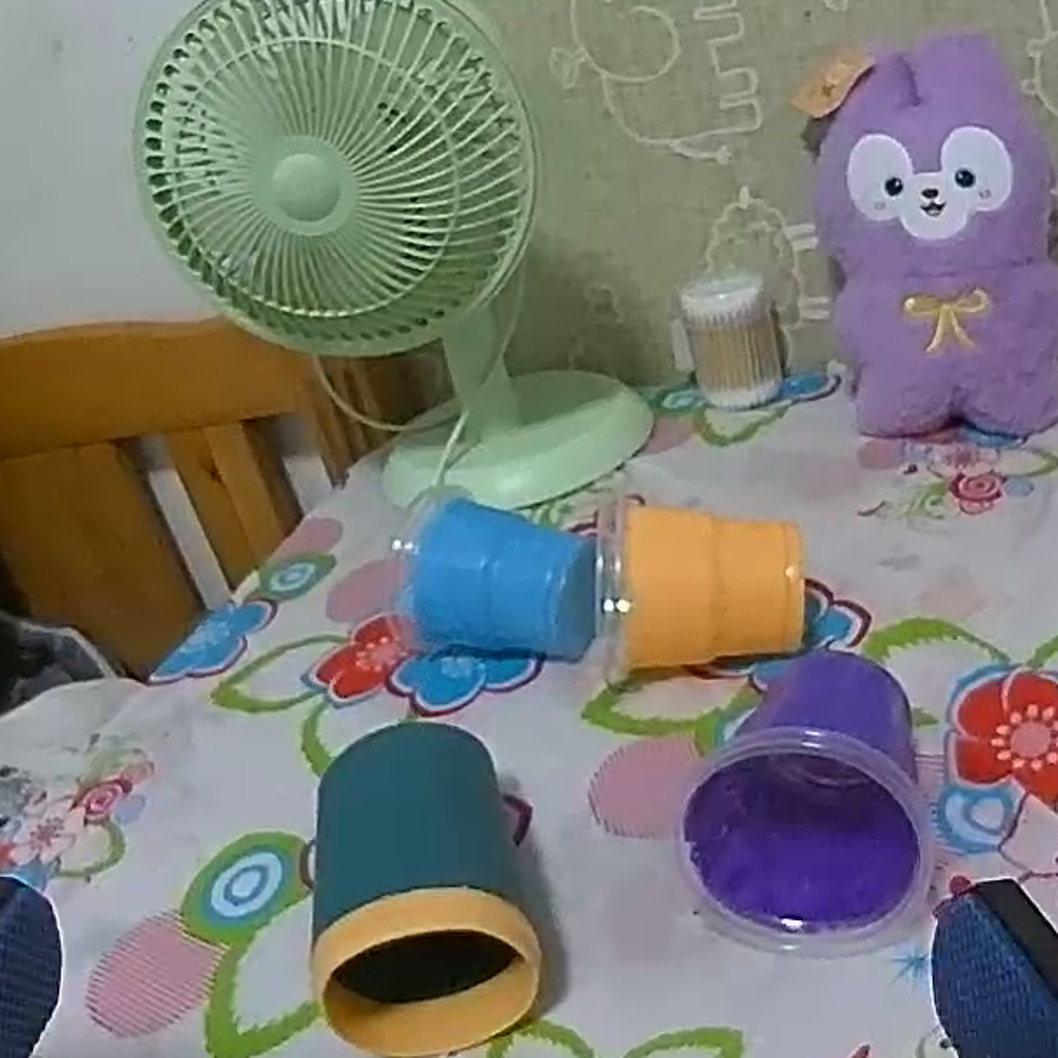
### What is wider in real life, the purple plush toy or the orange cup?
The purple plush toy

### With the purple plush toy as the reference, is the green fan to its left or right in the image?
Left

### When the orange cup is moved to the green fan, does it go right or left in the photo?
Left

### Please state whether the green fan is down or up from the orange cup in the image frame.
Up

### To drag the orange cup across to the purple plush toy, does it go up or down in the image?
Up

